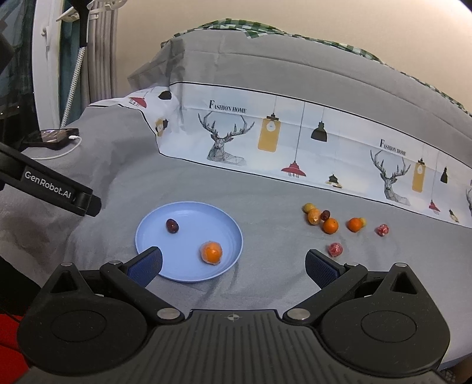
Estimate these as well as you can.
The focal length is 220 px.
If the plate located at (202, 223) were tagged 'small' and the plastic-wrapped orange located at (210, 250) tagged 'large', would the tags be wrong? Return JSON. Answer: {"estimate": "yes"}
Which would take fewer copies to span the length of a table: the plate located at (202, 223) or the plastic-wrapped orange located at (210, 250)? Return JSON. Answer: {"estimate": "the plate"}
